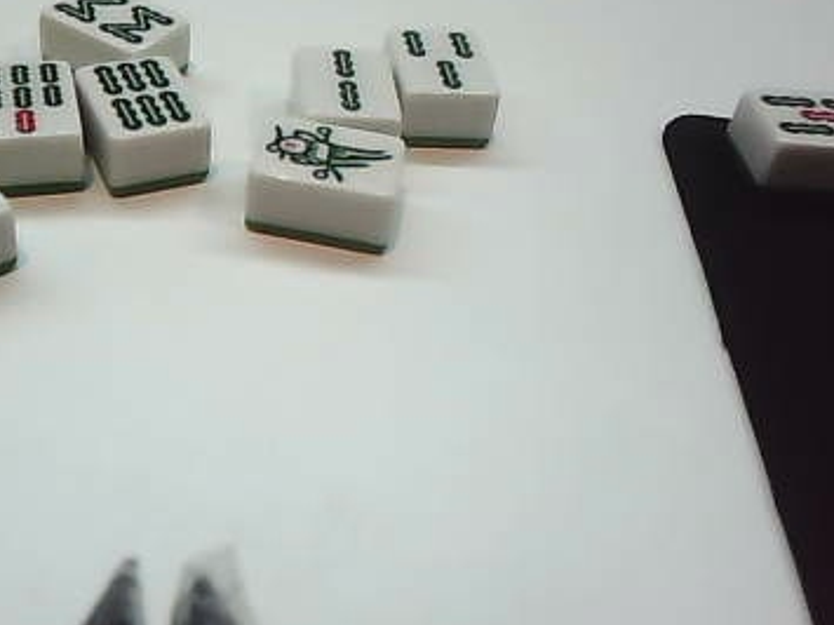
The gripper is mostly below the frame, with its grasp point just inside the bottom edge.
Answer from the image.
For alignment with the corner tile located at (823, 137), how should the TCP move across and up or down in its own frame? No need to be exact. 18 cm right; 7 cm down.
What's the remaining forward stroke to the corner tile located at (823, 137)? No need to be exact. 24 cm.
